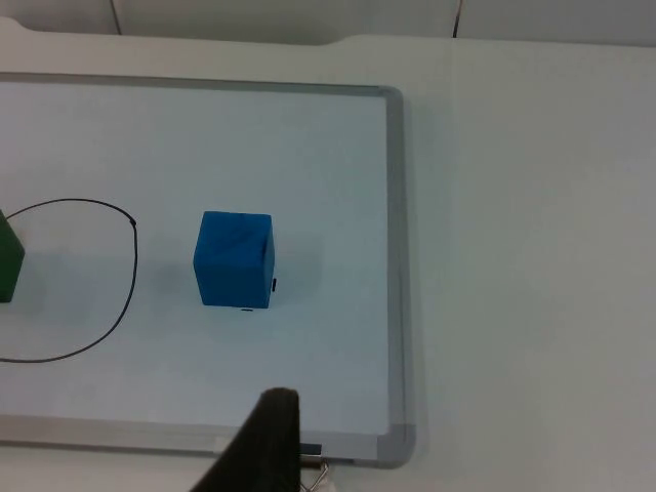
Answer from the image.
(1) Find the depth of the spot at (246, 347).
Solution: roughly 17.3 inches
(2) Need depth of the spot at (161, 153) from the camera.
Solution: roughly 22.6 inches
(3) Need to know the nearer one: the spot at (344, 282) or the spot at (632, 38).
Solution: the spot at (344, 282)
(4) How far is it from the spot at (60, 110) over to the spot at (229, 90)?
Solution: roughly 6.4 inches
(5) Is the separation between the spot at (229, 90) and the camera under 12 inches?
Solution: no
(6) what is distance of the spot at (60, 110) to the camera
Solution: roughly 24.1 inches
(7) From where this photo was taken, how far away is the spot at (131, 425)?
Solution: roughly 15.8 inches
